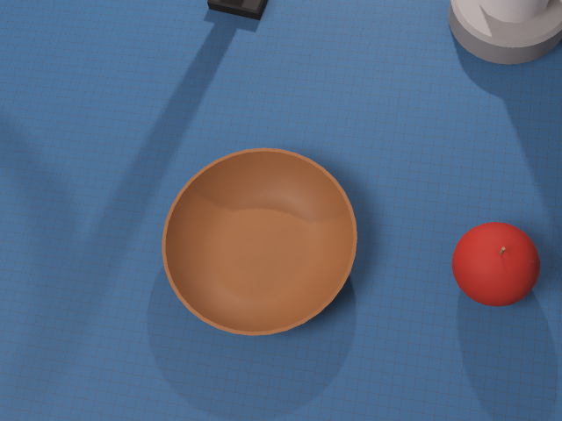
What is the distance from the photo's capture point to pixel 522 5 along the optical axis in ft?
2.015

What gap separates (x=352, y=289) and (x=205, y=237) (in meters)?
0.132

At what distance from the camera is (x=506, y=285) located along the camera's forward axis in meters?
0.542

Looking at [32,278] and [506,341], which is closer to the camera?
[506,341]

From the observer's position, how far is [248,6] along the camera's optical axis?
2.302 feet

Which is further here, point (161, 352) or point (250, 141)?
point (250, 141)

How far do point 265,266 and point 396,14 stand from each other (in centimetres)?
27.1

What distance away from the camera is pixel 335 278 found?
590 mm

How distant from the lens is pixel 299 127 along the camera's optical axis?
667mm

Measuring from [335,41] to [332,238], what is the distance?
0.651ft

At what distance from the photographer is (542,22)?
2.080 ft

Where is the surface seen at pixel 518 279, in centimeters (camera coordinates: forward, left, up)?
(54.2, -17.4, -5.0)

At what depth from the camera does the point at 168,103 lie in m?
0.693

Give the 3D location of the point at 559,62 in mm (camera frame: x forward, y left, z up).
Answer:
(657, -247, 131)

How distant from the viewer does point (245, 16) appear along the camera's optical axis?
2.335 ft

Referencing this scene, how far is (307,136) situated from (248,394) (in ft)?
0.756

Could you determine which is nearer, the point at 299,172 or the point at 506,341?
the point at 506,341
